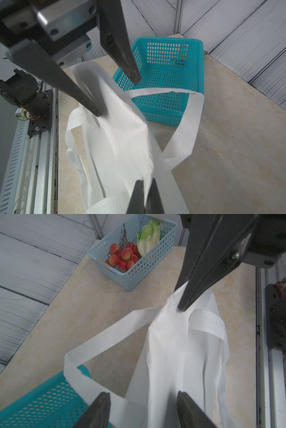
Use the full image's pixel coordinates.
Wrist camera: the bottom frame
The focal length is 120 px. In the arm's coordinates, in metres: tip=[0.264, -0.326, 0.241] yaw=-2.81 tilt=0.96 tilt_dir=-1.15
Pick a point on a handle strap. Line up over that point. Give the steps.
Handle strap: pixel (112, 332)
Spot straight below the gripper: (151, 394)
Offset right in the image ≈ -0.037 m
Offset up in the image ≈ 0.065 m
Image right, in the arm's axes = (cos(yaw), sin(yaw)) = (cos(-2.81), sin(-2.81)) = (-0.946, -0.326)
Image up, in the arm's axes = (-sin(yaw), cos(yaw)) = (0.326, -0.946)
Move = offset right × image right + offset up × image up = -0.037 × (-0.946, -0.326) + 0.065 × (0.326, -0.946) = (0.056, -0.049) m
Target = tip + move = (0.264, -0.326) + (0.056, -0.049) = (0.320, -0.375) m
Length of the move = √(0.056² + (-0.049)²) = 0.074 m
Lined up before moving (within 0.02 m)? 0.074 ≥ 0.02, so no
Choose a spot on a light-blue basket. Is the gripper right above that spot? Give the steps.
Light-blue basket: pixel (138, 273)
Spot straight below the gripper: (151, 394)
Offset right in the image ≈ -0.024 m
Offset up in the image ≈ 0.347 m
Image right, in the arm's axes = (cos(yaw), sin(yaw)) = (cos(-2.81), sin(-2.81)) = (-0.946, -0.326)
Image up, in the arm's axes = (-sin(yaw), cos(yaw)) = (0.326, -0.946)
Move = offset right × image right + offset up × image up = -0.024 × (-0.946, -0.326) + 0.347 × (0.326, -0.946) = (0.136, -0.320) m
Target = tip + move = (0.264, -0.326) + (0.136, -0.320) = (0.400, -0.646) m
Length of the move = √(0.136² + (-0.320)²) = 0.348 m
Lined up (within 0.02 m)? 0.348 ≥ 0.02, so no
